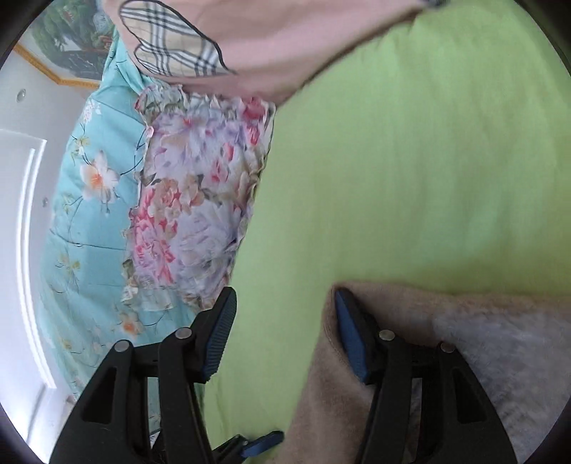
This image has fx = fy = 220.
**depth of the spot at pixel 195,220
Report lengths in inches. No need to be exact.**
The spot at pixel 195,220 sits about 14 in away.

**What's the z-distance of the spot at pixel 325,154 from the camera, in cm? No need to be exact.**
Somewhere near 16 cm.

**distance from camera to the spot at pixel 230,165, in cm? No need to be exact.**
Looks like 34 cm.

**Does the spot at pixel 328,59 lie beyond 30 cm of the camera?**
no

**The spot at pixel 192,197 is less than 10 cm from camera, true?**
no

